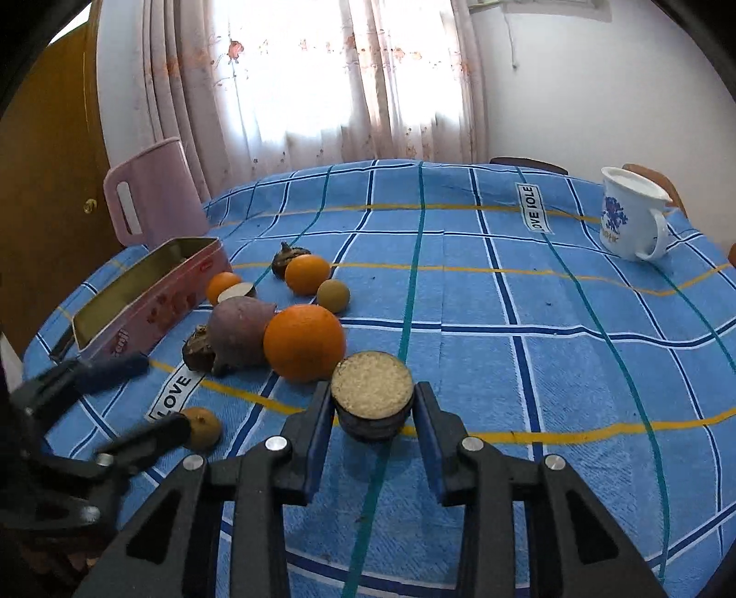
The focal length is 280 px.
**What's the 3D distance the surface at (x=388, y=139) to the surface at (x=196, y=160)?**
1019 mm

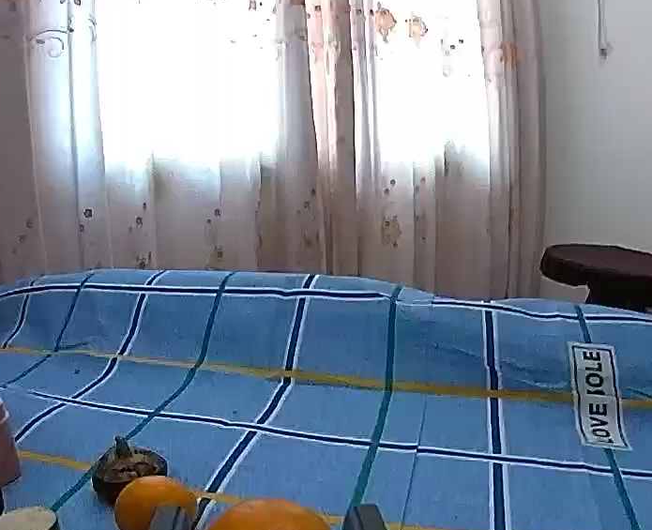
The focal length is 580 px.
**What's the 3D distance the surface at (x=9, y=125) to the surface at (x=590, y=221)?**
2256 mm

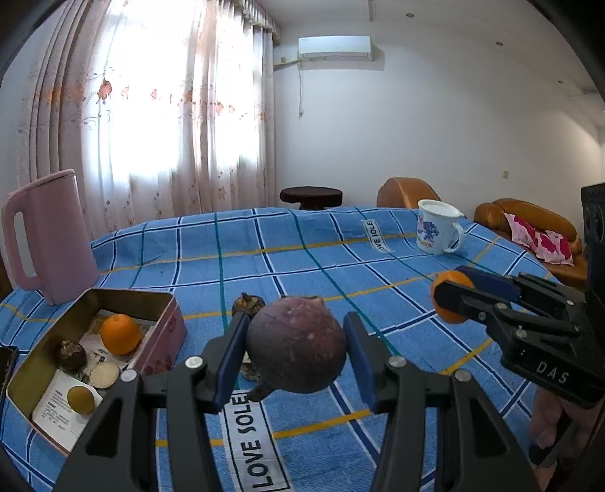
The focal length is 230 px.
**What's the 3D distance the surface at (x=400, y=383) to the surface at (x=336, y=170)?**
2587 mm

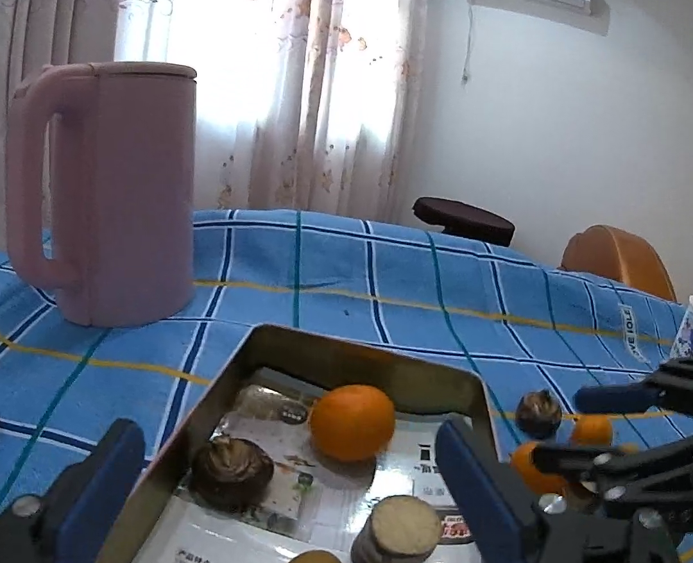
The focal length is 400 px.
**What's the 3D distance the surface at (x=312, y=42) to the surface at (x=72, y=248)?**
1348 mm

